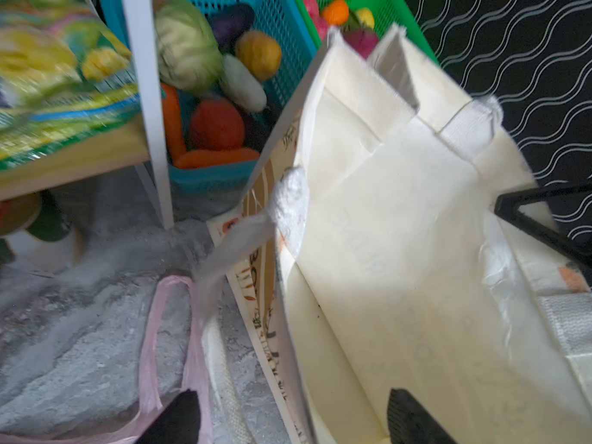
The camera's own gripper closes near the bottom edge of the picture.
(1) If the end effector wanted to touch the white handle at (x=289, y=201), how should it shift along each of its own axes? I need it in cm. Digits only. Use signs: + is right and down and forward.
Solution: [-0.2, -4.4, 6.4]
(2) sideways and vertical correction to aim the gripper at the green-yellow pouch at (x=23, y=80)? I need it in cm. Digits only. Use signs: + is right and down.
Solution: [-17.4, -9.1]
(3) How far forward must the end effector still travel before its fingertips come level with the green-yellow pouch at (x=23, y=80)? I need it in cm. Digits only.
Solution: 15.2
